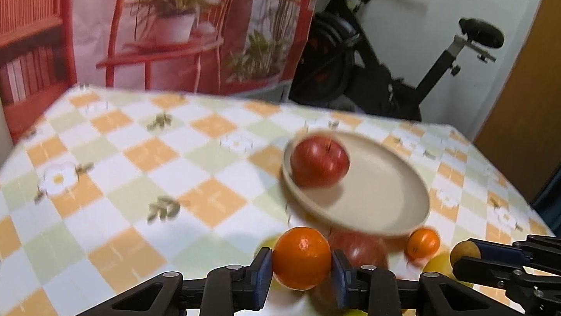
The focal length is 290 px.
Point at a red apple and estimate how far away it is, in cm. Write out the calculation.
Location: (320, 161)
Endpoints: (290, 161), (349, 160)
Apparent size = √((349 − 290)² + (161 − 160)²) = 59 px
True size ≈ 6.7 cm
Distance from the camera = focal length × true size / apparent size = 290 × 6.7 / 59 = 32.9 cm
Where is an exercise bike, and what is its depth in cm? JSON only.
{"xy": [328, 75], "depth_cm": 139.2}
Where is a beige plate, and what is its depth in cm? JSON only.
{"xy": [382, 198], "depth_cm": 36.8}
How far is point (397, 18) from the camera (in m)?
1.311
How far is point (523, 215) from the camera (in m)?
0.443
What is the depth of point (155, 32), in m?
0.667
